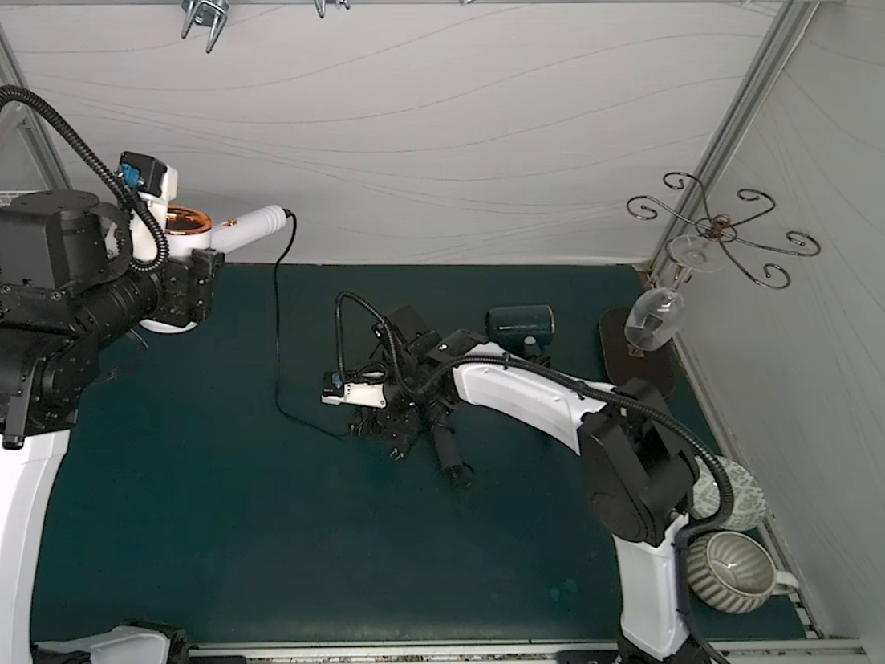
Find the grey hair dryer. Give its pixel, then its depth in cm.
(439, 406), 97.7 cm
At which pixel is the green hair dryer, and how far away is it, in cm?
(539, 319), 106.5 cm
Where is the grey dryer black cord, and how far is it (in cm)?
(399, 454), 95.5 cm
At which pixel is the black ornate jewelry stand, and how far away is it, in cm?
(712, 244), 85.2 cm
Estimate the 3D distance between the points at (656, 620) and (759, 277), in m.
0.457
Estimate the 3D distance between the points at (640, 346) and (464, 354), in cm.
38.0
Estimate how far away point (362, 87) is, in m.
0.958
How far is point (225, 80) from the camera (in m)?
0.942
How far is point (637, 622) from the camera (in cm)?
64.5
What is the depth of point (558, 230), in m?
1.219
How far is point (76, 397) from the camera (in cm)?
41.1
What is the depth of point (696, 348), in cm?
116.2
